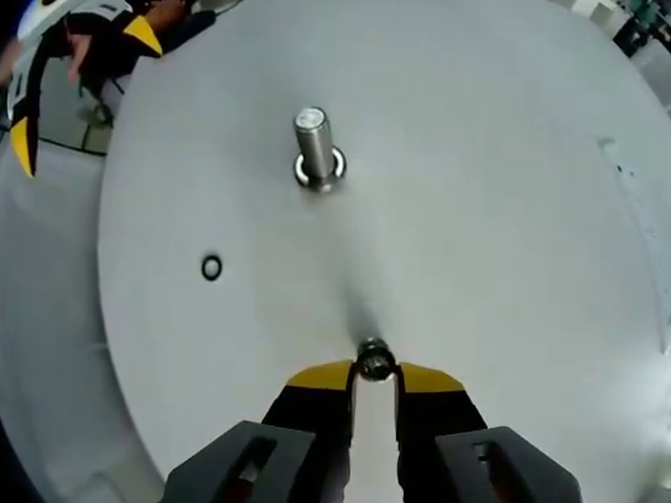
(1) What's the distance to point x=480, y=250 from the camera position? Roughly is fine.
Solution: ~17cm.
(2) What's the distance to point x=252, y=80 from the camera position? Roughly is fine.
Solution: ~22cm.
(3) What's the distance to point x=429, y=71 from the camera position? Roughly is fine.
Solution: ~21cm.
(4) What's the distance to point x=503, y=77 from the camera position? Roughly is fine.
Solution: ~21cm.
